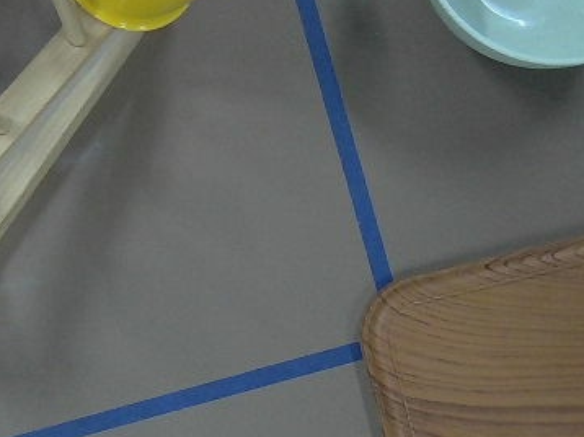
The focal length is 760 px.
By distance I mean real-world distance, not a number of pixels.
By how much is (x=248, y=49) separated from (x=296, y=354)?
0.555ft

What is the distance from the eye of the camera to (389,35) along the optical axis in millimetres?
426

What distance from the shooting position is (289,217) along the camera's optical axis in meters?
0.416

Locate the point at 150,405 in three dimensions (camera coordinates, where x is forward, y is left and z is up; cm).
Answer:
(40.4, 7.7, -10.1)

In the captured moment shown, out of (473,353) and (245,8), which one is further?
(245,8)

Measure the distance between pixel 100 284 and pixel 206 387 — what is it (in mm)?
81

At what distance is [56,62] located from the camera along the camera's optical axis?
362 mm

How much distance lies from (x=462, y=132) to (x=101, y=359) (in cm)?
23.2

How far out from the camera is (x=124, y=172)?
0.416m

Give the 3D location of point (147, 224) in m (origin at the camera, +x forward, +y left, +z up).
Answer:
(0.414, 0.079, -0.003)

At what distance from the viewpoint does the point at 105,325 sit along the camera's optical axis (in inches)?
16.04

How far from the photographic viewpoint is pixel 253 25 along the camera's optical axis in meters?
0.425

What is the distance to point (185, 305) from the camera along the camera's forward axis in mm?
410

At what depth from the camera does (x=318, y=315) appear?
41.1 cm

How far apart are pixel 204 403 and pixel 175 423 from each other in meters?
0.019

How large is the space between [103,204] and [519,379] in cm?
24.1

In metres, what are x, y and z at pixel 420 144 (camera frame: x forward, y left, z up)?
(0.420, -0.069, 0.040)

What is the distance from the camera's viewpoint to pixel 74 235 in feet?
1.351

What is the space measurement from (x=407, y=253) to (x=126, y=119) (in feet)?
0.558
